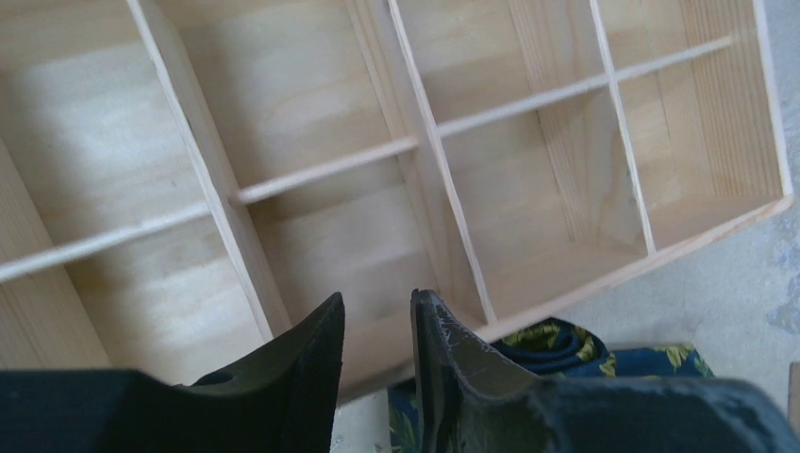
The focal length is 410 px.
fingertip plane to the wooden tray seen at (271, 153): 0.064 metres
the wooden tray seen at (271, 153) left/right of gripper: left
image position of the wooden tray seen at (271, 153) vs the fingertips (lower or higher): higher
